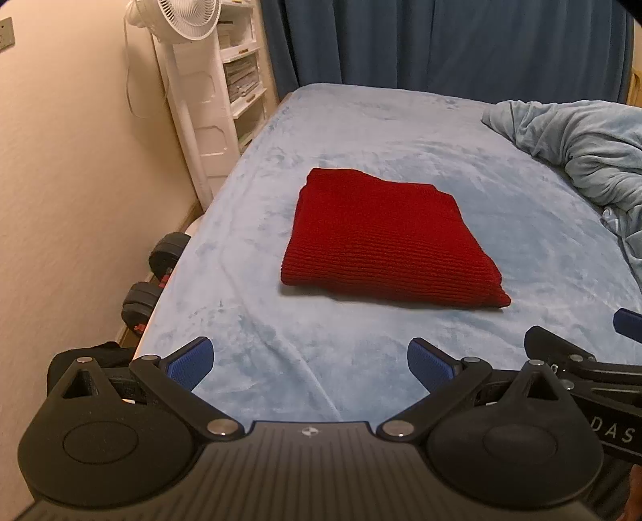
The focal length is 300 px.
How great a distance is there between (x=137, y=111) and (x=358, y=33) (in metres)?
0.976

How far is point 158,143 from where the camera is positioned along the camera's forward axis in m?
0.913

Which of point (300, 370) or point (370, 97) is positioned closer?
point (300, 370)

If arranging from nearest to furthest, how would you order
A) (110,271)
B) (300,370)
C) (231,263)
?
(300,370), (231,263), (110,271)

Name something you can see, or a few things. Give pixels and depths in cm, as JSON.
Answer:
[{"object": "plain cream wall", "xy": [72, 192], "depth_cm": 57.7}]

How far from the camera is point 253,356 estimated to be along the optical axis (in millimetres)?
344

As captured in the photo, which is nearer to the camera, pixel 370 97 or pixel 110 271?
pixel 110 271

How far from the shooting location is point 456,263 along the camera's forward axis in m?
0.364

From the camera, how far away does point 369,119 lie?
905mm

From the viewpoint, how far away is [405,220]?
42.5 cm

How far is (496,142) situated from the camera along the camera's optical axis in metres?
0.814

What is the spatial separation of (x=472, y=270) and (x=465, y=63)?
1.259 m

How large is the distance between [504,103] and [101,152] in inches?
54.35

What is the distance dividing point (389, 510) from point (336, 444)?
21 millimetres

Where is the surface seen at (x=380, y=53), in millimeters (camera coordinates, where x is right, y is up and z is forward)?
(304, 976, 1082)

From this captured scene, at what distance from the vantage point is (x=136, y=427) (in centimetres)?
5.2

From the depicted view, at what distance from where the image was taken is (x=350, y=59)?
1.124 metres

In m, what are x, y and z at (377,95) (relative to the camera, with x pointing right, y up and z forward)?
(0.272, 0.738, 1.111)
